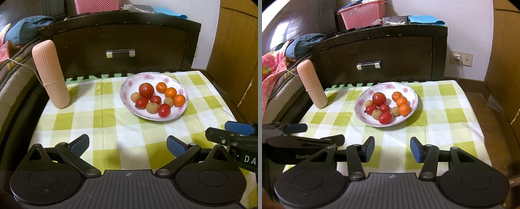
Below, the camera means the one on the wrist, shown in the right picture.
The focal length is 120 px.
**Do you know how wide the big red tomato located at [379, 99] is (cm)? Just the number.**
3.9

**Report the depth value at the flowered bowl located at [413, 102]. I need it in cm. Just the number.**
33.3

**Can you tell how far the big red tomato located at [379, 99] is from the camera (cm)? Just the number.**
34.2

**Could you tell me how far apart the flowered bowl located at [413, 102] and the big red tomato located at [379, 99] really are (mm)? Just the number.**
99

